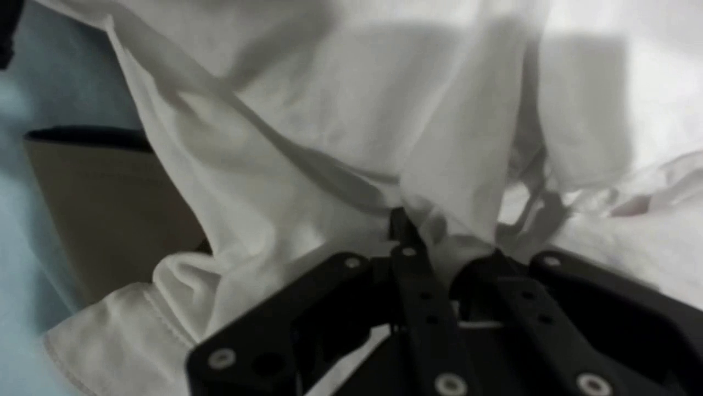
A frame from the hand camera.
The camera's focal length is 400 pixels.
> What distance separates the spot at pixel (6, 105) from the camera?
Roughly 16.5 cm.
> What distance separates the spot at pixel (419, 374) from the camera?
Roughly 7.3 cm.
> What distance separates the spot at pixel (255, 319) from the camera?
Roughly 9.7 cm.
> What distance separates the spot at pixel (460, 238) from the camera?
Roughly 13.1 cm.
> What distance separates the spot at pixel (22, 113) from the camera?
Roughly 16.6 cm.
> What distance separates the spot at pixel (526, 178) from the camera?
Roughly 15.9 cm.
